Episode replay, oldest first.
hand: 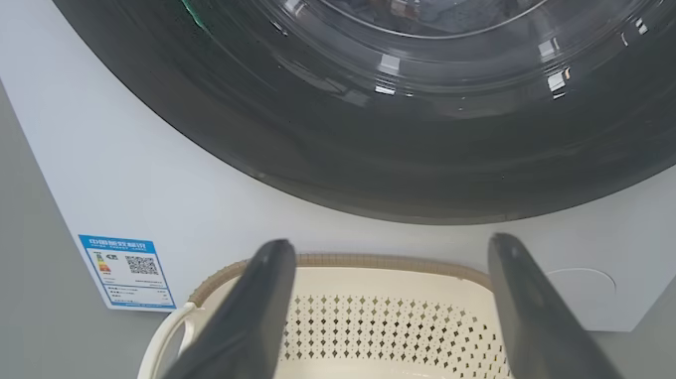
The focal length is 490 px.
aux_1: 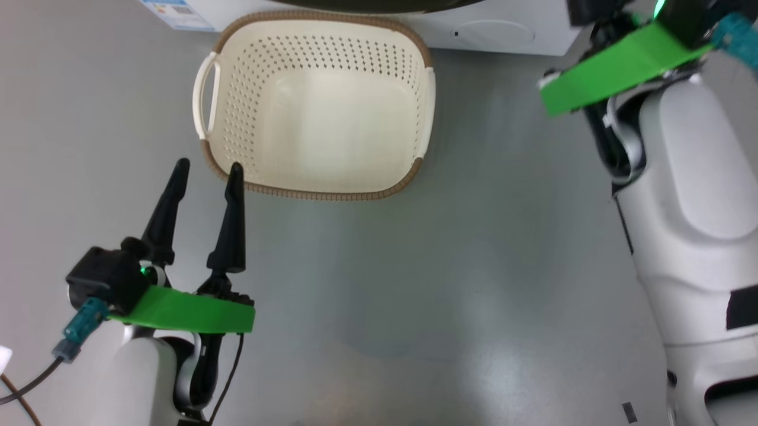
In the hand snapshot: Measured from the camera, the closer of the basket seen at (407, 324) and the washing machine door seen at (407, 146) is the washing machine door.
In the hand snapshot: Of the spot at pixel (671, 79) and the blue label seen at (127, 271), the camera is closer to the spot at pixel (671, 79).
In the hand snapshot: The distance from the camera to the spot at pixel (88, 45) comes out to 31 cm.
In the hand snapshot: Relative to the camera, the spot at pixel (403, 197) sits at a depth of 35 cm.
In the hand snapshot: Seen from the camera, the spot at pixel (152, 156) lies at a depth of 39 cm.
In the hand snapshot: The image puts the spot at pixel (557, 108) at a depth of 31 cm.
